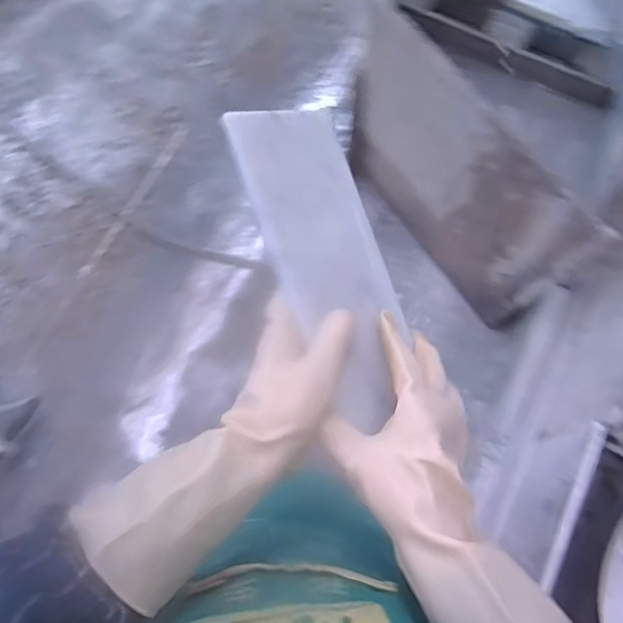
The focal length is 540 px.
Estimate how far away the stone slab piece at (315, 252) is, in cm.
42.1
